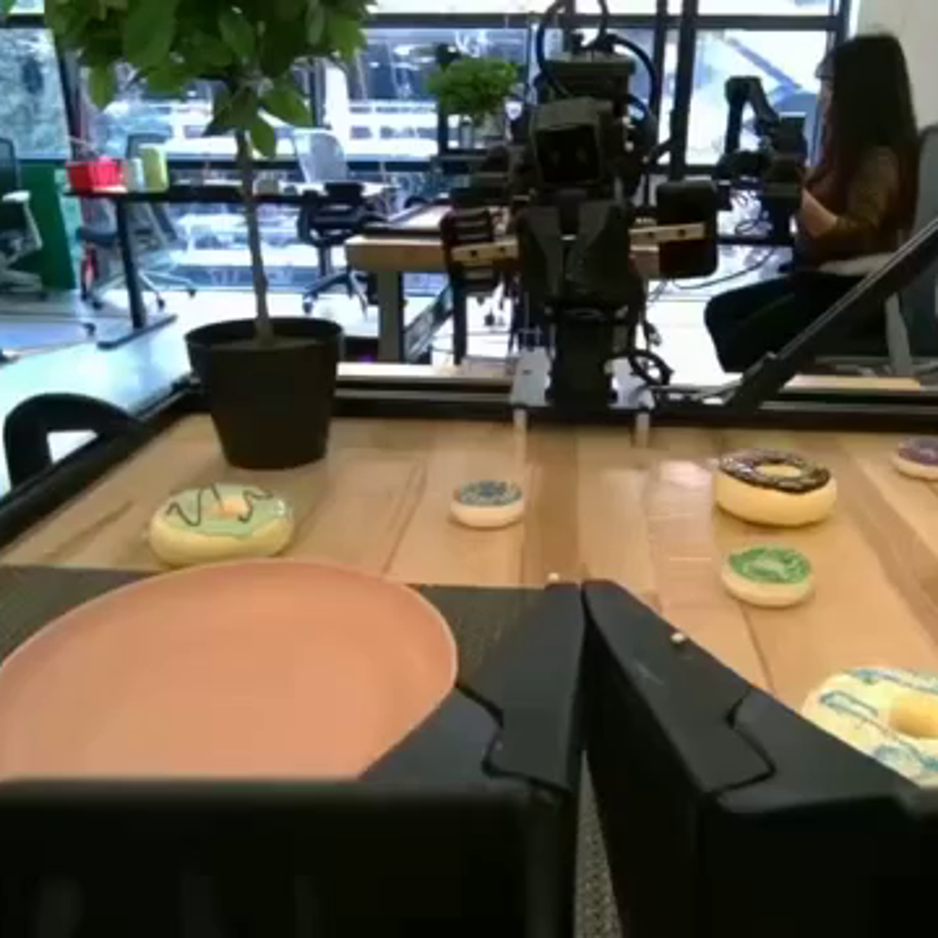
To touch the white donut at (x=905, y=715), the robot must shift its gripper 14.6 cm right, 14.7 cm down and 18.5 cm forward.
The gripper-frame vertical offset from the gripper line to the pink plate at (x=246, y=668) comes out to 16.1 cm down.
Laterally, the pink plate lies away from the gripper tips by 13.4 cm left.
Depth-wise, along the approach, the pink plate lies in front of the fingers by 24.1 cm.
